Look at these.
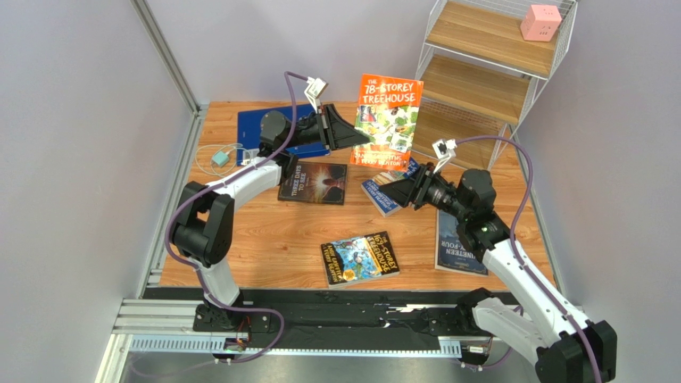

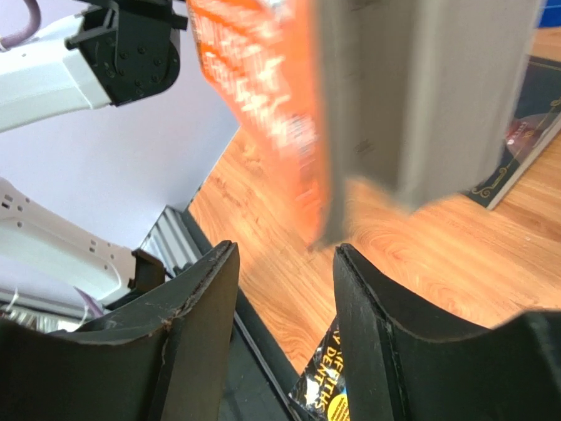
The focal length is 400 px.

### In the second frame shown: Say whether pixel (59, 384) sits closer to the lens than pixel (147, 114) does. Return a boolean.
true

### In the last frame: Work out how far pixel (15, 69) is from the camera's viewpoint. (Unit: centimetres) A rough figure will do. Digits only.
29

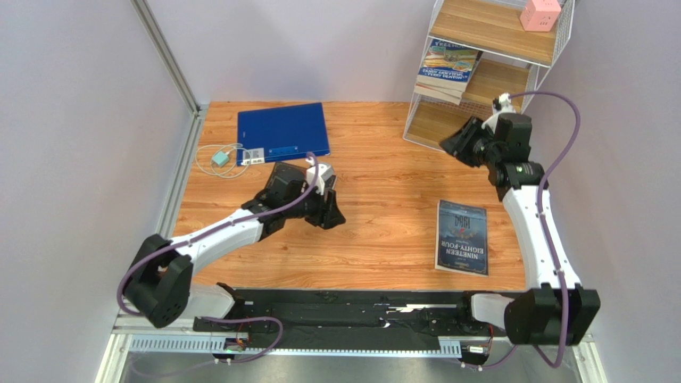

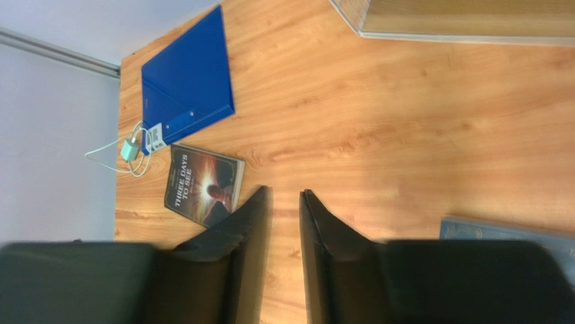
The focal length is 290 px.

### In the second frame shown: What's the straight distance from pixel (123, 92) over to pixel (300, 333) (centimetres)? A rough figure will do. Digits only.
32

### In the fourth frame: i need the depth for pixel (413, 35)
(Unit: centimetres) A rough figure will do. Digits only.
37

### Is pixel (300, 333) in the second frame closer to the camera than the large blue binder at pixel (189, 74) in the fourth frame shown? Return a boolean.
true

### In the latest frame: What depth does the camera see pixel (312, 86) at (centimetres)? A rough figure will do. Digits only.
46

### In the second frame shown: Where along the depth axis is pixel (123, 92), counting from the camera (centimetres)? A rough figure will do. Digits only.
31

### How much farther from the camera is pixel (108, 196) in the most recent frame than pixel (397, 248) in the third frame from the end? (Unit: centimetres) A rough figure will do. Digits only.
42

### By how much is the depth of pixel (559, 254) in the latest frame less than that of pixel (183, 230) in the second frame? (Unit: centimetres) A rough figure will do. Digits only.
51

